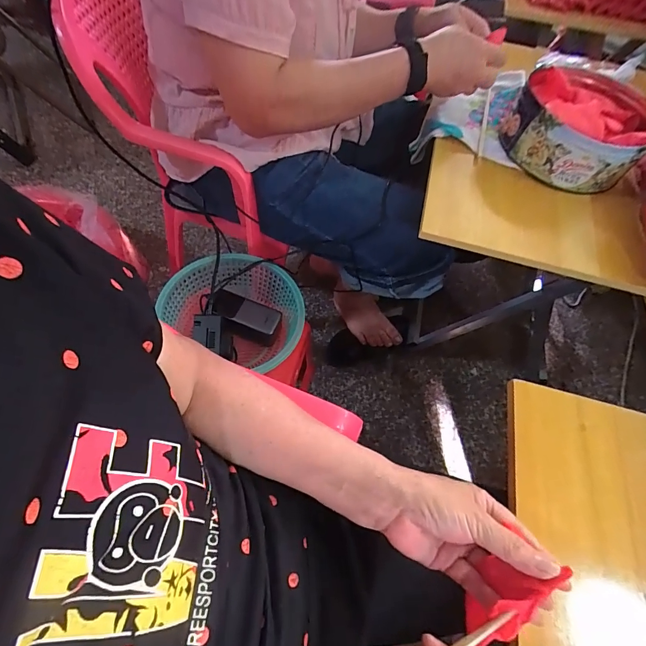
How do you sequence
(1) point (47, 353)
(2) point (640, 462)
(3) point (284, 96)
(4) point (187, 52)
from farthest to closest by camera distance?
(4) point (187, 52)
(3) point (284, 96)
(2) point (640, 462)
(1) point (47, 353)

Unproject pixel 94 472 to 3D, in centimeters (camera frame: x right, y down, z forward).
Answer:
(-11.1, 7.2, 17.2)

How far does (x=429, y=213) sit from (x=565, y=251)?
18.6 centimetres

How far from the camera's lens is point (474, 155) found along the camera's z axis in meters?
0.587

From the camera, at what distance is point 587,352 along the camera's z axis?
3.678ft

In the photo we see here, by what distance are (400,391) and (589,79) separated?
68.5cm

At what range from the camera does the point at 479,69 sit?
0.551 meters

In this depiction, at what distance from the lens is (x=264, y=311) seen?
25.94 inches

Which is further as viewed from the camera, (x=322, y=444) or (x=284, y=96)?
(x=284, y=96)

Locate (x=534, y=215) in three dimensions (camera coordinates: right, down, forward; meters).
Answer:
(0.291, -0.149, 0.540)

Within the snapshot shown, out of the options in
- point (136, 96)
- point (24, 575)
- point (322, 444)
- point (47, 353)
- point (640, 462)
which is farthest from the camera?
point (136, 96)

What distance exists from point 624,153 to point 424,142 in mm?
274

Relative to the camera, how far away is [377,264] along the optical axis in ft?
2.161

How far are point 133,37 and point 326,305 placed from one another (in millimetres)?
728

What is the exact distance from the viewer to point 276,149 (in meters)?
0.591

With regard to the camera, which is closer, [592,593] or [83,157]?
[592,593]

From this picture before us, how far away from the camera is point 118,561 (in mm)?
173

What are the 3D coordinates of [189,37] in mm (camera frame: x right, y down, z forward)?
(-194, -412, 531)

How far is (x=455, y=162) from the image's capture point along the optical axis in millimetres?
584

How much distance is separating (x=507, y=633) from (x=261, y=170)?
63.4 cm

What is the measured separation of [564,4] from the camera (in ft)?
3.152

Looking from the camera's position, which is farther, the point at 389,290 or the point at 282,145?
the point at 389,290

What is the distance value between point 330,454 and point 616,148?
0.535 m
